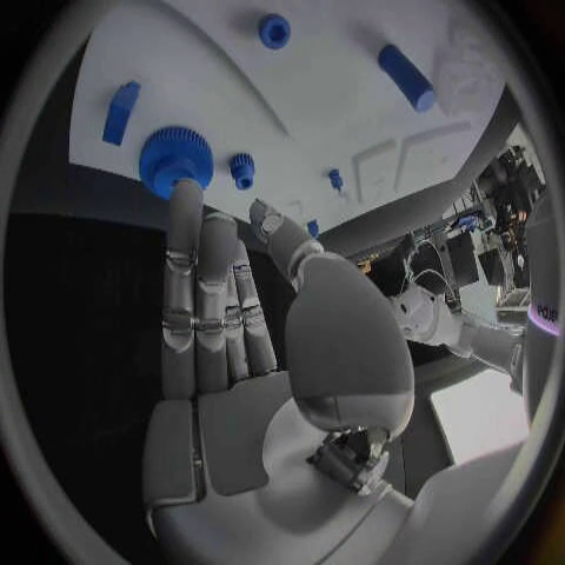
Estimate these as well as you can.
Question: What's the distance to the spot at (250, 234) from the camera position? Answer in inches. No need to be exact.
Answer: 10 inches

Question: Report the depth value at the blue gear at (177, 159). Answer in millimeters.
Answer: 87 millimeters

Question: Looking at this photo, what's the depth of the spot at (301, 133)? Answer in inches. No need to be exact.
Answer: 4 inches

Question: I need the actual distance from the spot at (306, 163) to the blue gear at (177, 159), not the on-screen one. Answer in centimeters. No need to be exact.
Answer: 12 centimeters

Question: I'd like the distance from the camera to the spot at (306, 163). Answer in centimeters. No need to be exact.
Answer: 14 centimeters

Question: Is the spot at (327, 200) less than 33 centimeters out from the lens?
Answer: Yes

